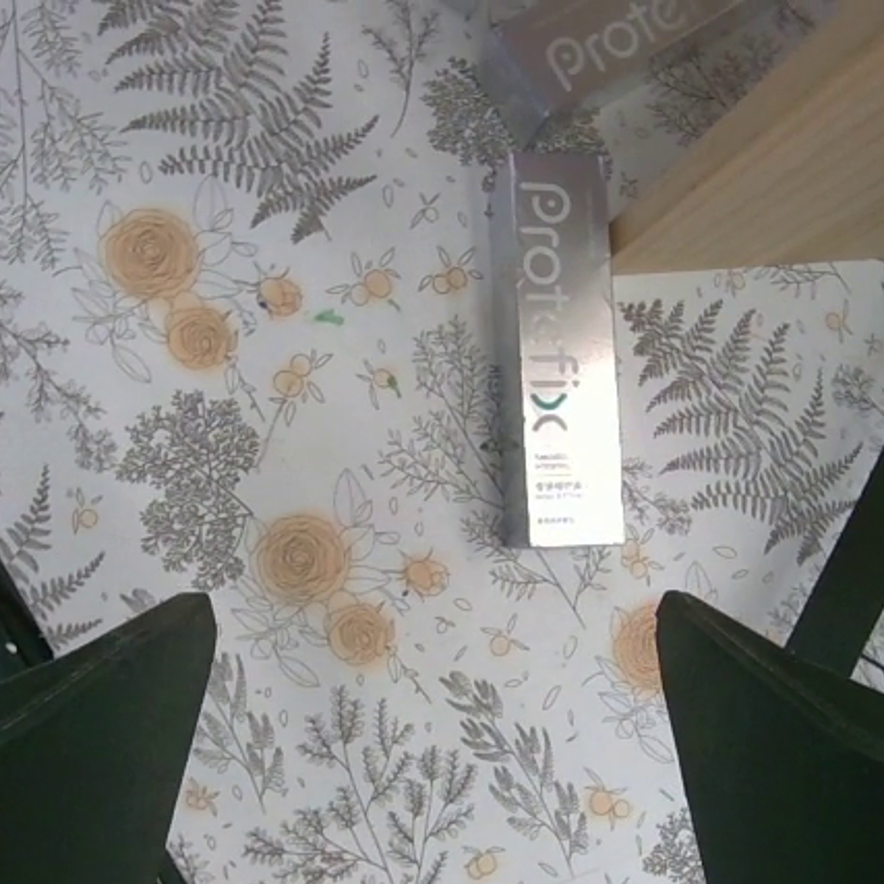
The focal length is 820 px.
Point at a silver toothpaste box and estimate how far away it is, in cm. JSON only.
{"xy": [560, 444], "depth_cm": 34.1}
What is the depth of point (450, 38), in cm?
37.7
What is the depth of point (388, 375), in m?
0.367
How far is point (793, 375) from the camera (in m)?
0.405
